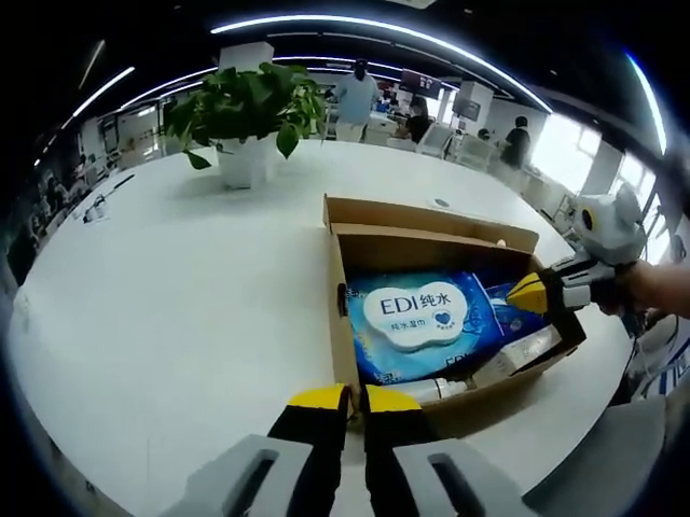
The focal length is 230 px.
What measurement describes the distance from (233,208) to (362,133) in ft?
8.826

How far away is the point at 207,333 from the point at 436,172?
856 mm

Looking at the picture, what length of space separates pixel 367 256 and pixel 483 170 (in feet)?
11.179

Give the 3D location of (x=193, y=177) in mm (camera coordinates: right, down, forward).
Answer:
(-477, -306, 488)

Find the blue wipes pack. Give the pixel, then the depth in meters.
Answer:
(422, 317), 0.213 meters

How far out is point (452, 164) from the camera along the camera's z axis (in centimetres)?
96.1

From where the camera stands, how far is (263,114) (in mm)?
310

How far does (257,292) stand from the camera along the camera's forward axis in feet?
0.842

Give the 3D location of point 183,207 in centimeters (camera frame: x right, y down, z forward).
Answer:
(-37.7, -16.2, 37.2)

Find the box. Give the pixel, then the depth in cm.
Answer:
[431,231], 38.4 cm

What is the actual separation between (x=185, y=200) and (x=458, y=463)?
23.45 inches

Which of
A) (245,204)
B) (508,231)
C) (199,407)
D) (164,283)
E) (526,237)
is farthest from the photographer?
(245,204)

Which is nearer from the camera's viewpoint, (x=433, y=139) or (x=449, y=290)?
(x=449, y=290)

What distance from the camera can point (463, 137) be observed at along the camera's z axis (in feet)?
8.056

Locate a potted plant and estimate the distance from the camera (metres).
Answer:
[250, 113], 0.293 metres

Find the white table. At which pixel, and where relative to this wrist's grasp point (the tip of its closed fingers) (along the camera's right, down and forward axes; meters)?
[194, 311], offset (-0.190, -0.014, 0.096)

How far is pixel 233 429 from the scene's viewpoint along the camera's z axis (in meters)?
0.147

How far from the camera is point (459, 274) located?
0.255 m

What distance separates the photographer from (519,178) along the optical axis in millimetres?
2669

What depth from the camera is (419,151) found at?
2.116 meters

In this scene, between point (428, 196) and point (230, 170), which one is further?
point (428, 196)
